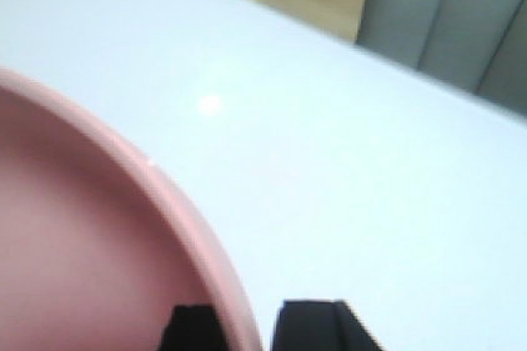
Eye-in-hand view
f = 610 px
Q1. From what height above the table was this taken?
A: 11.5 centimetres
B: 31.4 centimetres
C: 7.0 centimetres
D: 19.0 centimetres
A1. B

